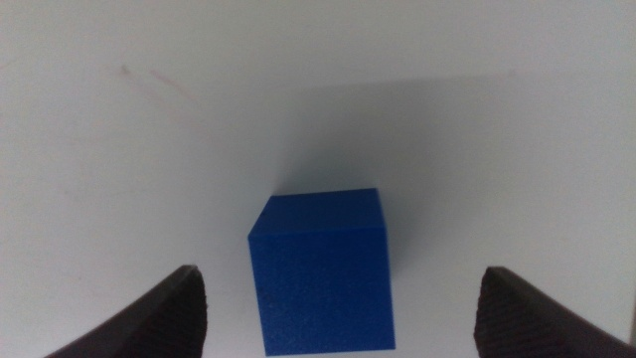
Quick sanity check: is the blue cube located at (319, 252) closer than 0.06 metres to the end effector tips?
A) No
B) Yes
B
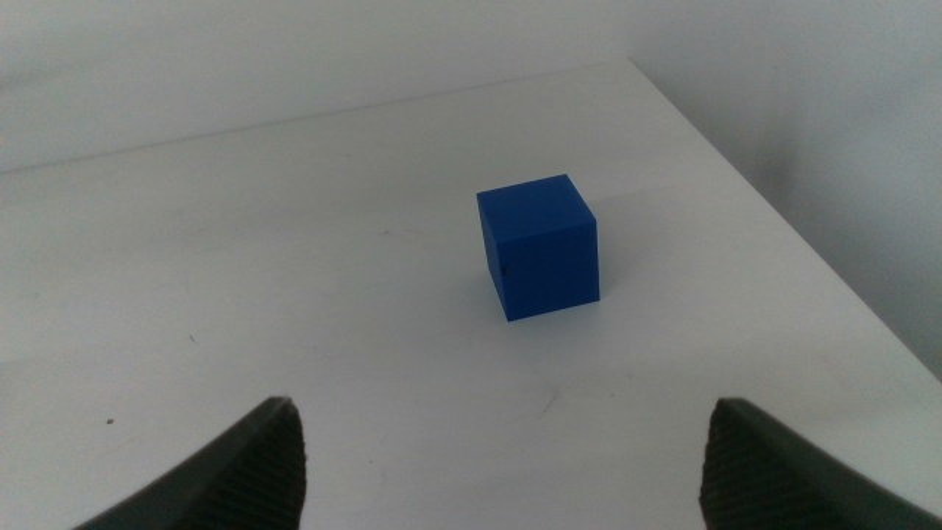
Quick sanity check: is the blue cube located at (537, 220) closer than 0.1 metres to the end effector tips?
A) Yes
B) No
B
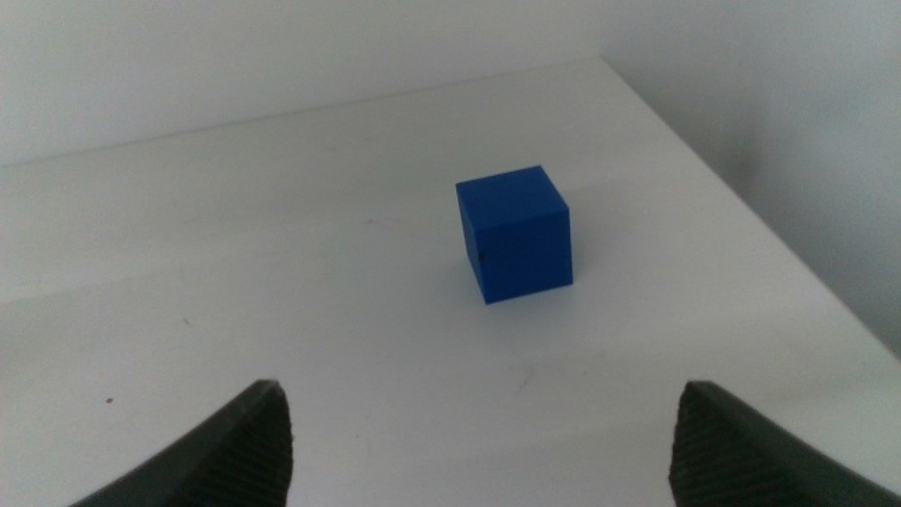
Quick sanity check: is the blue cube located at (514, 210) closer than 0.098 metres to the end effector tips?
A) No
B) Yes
A
